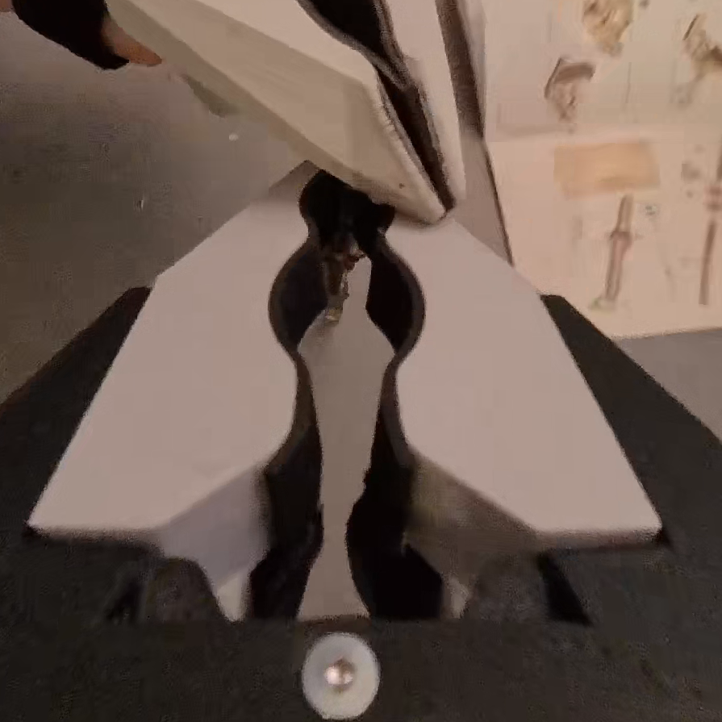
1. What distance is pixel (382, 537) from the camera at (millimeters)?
~231mm.
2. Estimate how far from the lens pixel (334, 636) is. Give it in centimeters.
~5.8cm.
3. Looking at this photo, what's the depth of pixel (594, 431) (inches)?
~3.0in.
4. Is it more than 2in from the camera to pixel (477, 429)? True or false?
True.
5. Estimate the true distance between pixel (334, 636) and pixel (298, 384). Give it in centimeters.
~3.1cm.
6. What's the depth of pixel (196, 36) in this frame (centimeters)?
~9.2cm.
